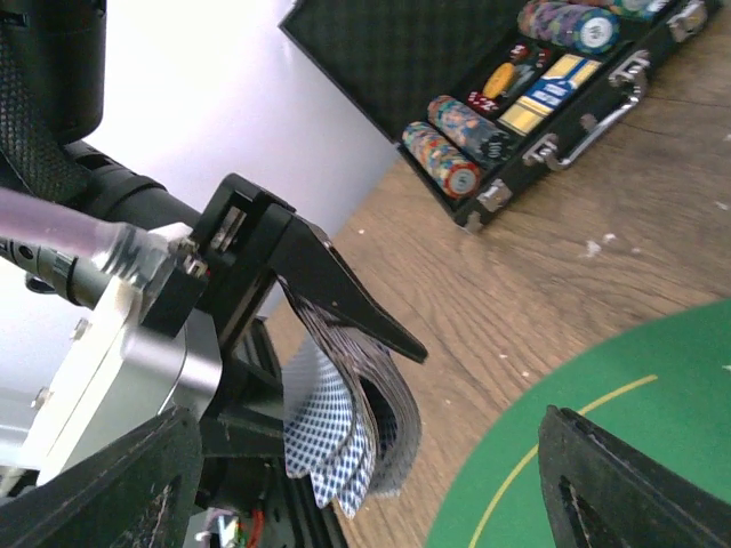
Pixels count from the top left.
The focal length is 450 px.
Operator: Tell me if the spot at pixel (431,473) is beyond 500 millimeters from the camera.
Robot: no
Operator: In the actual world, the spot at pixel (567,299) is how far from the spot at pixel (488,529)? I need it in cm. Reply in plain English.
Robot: The spot at pixel (567,299) and the spot at pixel (488,529) sit about 18.1 centimeters from each other.
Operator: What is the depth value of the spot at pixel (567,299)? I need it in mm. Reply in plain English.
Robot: The camera sees the spot at pixel (567,299) at a depth of 355 millimeters.
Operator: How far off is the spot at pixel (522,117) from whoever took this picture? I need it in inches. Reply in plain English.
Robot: The depth of the spot at pixel (522,117) is 17.5 inches.
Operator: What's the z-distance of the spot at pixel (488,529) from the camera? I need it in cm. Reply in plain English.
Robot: The range from the camera to the spot at pixel (488,529) is 31.1 centimeters.
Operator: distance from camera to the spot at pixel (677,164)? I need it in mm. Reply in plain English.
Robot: In this image, the depth of the spot at pixel (677,164) is roughly 344 millimeters.
